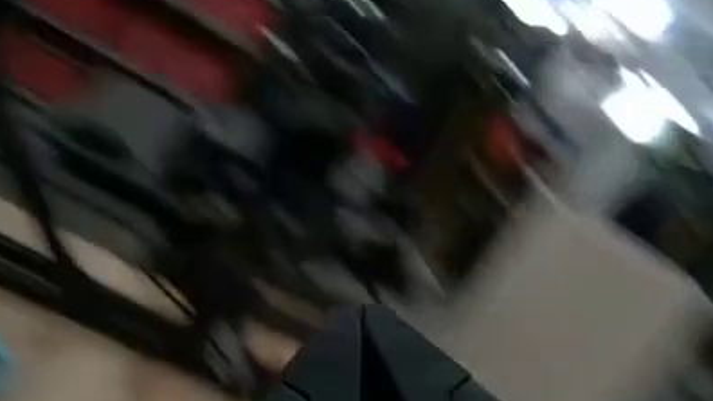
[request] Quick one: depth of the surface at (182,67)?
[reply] The depth is 8.3 feet.
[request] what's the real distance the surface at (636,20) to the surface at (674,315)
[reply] ~13.8 feet
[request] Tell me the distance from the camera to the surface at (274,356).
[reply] Maybe 2.5 feet.
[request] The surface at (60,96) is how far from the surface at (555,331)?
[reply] Roughly 8.3 feet in a straight line.
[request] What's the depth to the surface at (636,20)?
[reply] The depth is 13.7 feet.
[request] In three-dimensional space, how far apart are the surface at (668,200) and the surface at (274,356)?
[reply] My estimate is 14.4 feet.
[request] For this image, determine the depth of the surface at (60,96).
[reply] Maybe 8.1 feet.
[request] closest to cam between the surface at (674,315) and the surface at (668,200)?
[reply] The closer one is the surface at (674,315).
